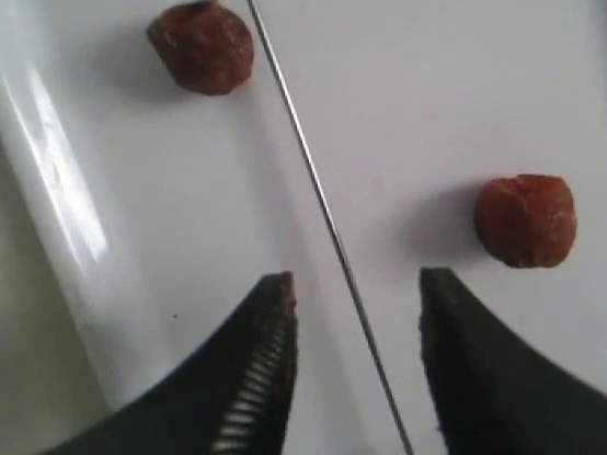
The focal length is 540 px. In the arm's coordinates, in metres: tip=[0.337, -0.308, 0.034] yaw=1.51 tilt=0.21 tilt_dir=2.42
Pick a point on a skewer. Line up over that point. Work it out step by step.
Skewer: at (310, 163)
Where the gripper would land: (333, 242)
Gap right in the picture ≈ -0.006 m
Gap up in the picture ≈ 0.024 m
Picture right, in the arm's axes = (cos(yaw), sin(yaw)) = (cos(1.51), sin(1.51)) = (0.061, 0.998)
Picture up, in the arm's axes = (-sin(yaw), cos(yaw)) = (-0.998, 0.061)
Move = gap right × picture right + gap up × picture up = -0.006 × (0.061, 0.998) + 0.024 × (-0.998, 0.061) = (-0.024, -0.005) m
Target = tip + move = (0.337, -0.308) + (-0.024, -0.005) = (0.313, -0.313) m
Length of the move = √((-0.024)² + (-0.005)²) = 0.025 m
Lined up already (within 0.02 m)? 0.025 ≥ 0.02, so no
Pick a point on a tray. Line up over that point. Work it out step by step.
Tray: at (460, 60)
Where the gripper would land: (333, 242)
Gap right in the picture ≈ 0.039 m
Gap up in the picture ≈ 0.054 m
Picture right, in the arm's axes = (cos(yaw), sin(yaw)) = (cos(1.51), sin(1.51)) = (0.061, 0.998)
Picture up, in the arm's axes = (-sin(yaw), cos(yaw)) = (-0.998, 0.061)
Move = gap right × picture right + gap up × picture up = 0.039 × (0.061, 0.998) + 0.054 × (-0.998, 0.061) = (-0.052, 0.042) m
Target = tip + move = (0.337, -0.308) + (-0.052, 0.042) = (0.285, -0.266) m
Length of the move = √((-0.052)² + 0.042²) = 0.067 m
Lined up already (within 0.02 m)? 0.067 ≥ 0.02, so no
